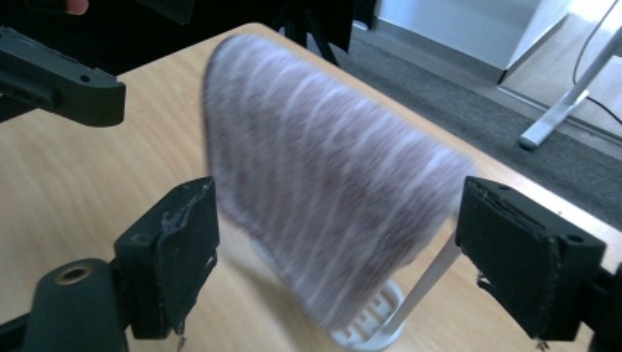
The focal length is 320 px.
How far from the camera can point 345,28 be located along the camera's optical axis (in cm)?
134.6

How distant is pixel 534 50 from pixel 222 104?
195.4cm

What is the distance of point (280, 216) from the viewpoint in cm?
18.6

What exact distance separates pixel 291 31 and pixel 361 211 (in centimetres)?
152.5

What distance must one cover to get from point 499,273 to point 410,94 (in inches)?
57.89

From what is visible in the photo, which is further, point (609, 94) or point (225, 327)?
point (609, 94)

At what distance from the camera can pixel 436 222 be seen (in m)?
0.12

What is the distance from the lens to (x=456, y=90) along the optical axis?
144.7 centimetres

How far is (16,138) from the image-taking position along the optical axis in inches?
15.73

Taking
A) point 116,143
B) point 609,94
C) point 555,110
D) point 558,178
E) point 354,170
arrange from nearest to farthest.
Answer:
point 354,170, point 116,143, point 558,178, point 555,110, point 609,94

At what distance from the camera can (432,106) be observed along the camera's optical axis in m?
1.39

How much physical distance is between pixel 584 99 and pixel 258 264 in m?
1.73

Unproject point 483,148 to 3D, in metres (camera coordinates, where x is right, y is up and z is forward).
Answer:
(0.673, 0.104, 1.235)

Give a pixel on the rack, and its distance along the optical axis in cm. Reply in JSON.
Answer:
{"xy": [382, 314], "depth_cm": 26.3}

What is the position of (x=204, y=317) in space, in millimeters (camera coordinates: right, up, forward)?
(-88, -118, 264)

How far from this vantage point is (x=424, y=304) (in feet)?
0.89

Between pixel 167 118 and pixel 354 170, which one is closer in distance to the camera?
pixel 354 170

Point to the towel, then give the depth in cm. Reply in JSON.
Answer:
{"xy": [323, 198], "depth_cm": 15.6}

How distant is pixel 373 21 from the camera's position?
173.6cm
